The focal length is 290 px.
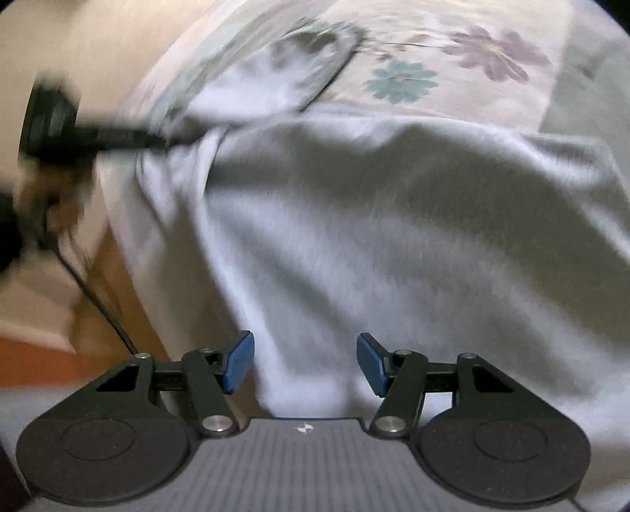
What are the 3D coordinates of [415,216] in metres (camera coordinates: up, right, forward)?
(0.035, 0.065, 0.177)

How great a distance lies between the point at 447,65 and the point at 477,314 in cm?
23.8

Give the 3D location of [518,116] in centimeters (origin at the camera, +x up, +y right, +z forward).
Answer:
(12.5, 16.6, 16.8)

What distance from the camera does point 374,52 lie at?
0.854ft

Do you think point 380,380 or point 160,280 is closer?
point 380,380

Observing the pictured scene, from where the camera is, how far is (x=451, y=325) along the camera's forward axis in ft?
0.51

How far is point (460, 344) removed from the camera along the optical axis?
0.489 feet

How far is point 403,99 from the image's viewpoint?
8.96 inches

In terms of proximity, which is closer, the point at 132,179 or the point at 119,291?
the point at 132,179

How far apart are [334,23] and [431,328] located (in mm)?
421

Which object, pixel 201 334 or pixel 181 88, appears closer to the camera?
pixel 201 334

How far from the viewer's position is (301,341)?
0.20 m

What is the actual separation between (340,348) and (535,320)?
0.400ft

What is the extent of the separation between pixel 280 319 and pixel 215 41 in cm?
69.9

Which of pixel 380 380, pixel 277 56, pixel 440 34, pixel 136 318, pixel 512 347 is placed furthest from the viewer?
pixel 136 318

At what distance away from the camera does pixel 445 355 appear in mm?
152

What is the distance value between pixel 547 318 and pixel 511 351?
2.8 cm

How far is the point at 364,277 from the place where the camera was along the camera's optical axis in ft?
0.61

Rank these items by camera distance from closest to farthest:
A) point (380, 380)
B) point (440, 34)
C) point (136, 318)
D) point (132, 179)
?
point (380, 380), point (440, 34), point (132, 179), point (136, 318)

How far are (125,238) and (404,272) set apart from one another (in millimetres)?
446

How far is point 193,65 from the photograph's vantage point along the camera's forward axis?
1.699 ft

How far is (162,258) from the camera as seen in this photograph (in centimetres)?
33.2

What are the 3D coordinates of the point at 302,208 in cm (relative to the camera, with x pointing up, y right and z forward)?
(4.9, -0.8, 22.4)
